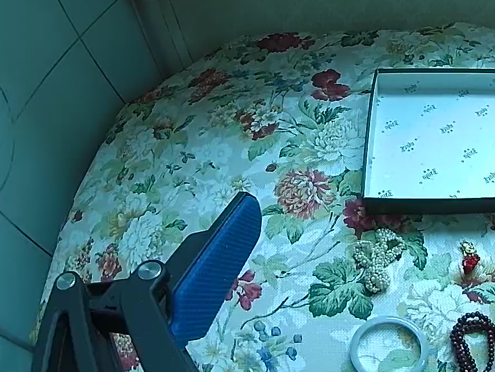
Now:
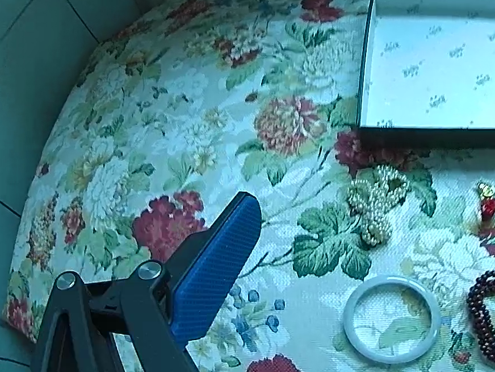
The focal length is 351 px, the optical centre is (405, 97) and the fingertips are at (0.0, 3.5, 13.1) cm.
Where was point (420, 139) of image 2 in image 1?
[414, 207]
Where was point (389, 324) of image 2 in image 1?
[387, 354]
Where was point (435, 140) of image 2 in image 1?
[427, 208]
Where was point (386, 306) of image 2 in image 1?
[385, 340]
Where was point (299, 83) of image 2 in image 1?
[312, 156]
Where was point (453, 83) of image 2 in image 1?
[444, 157]
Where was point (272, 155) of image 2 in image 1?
[290, 218]
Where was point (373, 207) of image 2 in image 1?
[374, 262]
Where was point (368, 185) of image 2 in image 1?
[371, 244]
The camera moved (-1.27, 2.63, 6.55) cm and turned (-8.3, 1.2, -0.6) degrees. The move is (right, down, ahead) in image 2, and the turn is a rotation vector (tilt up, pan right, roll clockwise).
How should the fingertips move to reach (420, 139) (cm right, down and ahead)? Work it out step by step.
Same point in image 1: (414, 207)
Lens distortion: too large to triangulate
Estimated depth ~ 29.7 cm
Right of the camera = (x - centre x) * depth / focal length = (420 - 405) * 29.7 / 351 = 1.3 cm
Down from the camera = (y - centre y) * depth / focal length = (139 - 97) * 29.7 / 351 = 3.6 cm
Offset = (right, down, depth) - fingertips = (1.3, 3.6, 29.7) - (0.0, 3.5, 13.1) = (1.3, 0.1, 16.6) cm
Between the fingers? no
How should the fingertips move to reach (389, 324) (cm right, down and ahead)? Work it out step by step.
Same point in image 1: (387, 354)
Lens distortion: too large to triangulate
Estimated depth ~ 21.5 cm
Right of the camera ~ -1.2 cm
Down from the camera ~ 16.4 cm
Offset = (right, down, depth) - fingertips = (-1.2, 16.4, 21.5) - (0.0, 3.5, 13.1) = (-1.2, 12.9, 8.4) cm
Between the fingers? no
